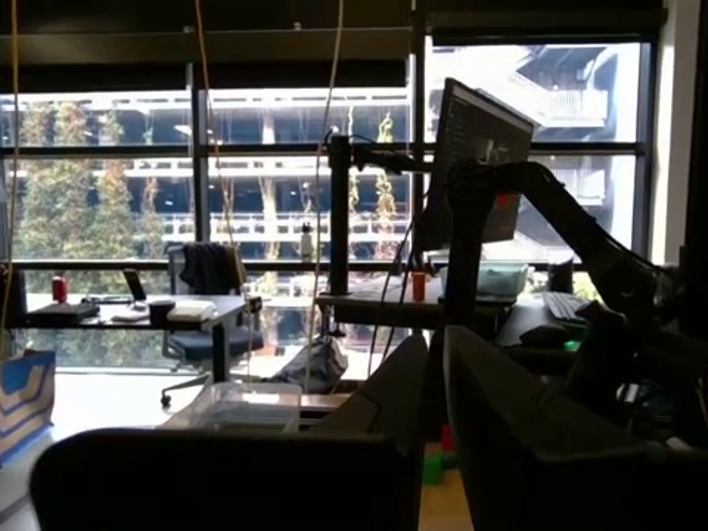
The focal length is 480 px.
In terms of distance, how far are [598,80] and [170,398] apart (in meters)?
3.543

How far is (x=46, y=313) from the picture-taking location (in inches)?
80.60

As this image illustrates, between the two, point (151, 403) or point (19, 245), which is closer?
point (151, 403)

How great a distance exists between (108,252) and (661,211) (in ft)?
12.341

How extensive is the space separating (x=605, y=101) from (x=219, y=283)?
288.7cm

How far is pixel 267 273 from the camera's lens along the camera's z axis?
341.8cm

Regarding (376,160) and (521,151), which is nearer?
(376,160)

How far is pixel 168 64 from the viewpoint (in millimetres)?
3160

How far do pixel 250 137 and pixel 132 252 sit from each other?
117.7 centimetres

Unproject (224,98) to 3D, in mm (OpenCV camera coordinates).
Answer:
(-881, -1145, 3311)

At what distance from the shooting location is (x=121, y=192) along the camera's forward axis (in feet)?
11.206

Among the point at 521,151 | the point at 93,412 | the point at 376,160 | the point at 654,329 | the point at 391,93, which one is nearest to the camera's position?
the point at 654,329

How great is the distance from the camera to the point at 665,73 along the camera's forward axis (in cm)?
288.3

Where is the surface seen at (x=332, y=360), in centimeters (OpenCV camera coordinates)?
(-14.0, 63.6, 319.8)

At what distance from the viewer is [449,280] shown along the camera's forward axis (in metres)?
0.698

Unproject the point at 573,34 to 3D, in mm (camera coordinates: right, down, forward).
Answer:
(1437, -1514, 3062)

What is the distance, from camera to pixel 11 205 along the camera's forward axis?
3149 mm

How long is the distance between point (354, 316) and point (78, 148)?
3.096m

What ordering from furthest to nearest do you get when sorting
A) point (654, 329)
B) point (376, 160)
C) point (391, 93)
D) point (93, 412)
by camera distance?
point (391, 93), point (93, 412), point (376, 160), point (654, 329)

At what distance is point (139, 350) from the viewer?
340.8 cm

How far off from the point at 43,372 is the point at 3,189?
1.291 m

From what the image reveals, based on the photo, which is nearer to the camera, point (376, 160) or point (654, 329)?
point (654, 329)

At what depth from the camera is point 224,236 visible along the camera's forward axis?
11.171 ft
